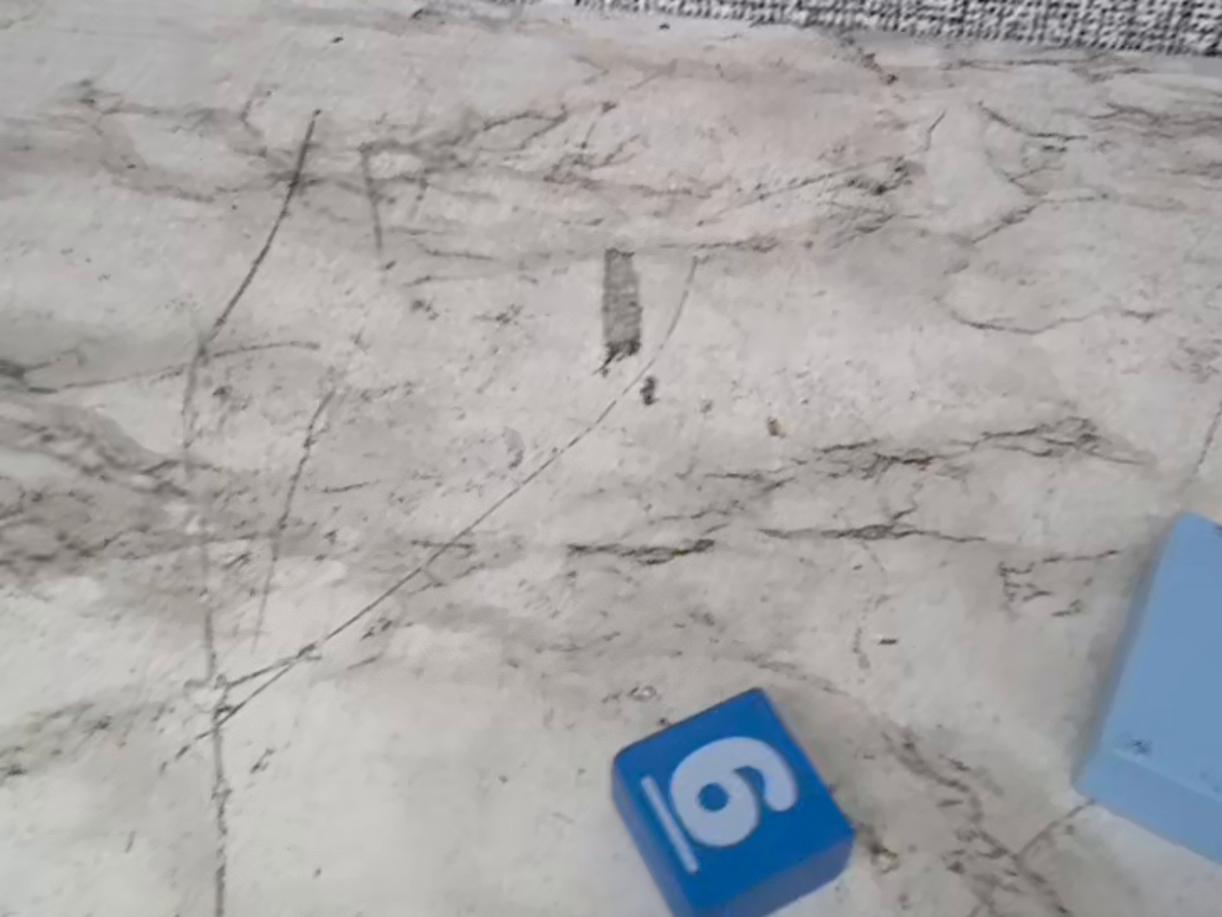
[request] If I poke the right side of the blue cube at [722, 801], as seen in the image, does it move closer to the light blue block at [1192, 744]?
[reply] no
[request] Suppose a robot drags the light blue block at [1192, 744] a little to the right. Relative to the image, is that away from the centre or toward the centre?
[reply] away from the centre
